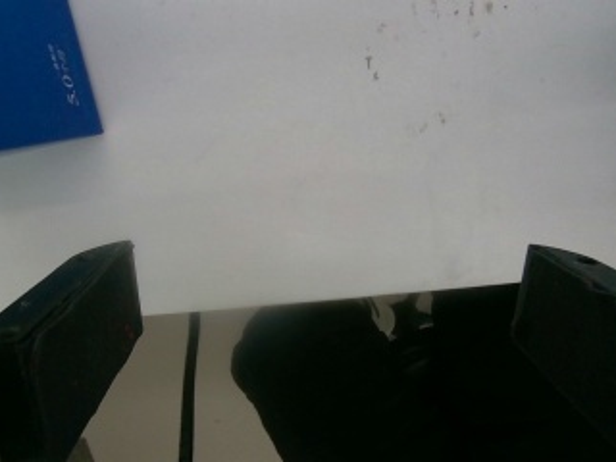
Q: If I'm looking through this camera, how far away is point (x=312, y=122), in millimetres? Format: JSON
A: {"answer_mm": 276}
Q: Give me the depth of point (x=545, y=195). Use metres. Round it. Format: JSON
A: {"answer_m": 0.29}
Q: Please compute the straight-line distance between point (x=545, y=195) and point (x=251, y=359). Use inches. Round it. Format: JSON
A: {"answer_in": 11}
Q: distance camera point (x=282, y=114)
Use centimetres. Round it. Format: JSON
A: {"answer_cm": 27}
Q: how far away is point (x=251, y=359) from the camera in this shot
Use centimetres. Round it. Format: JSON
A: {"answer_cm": 41}
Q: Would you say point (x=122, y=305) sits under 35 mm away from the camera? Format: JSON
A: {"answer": false}
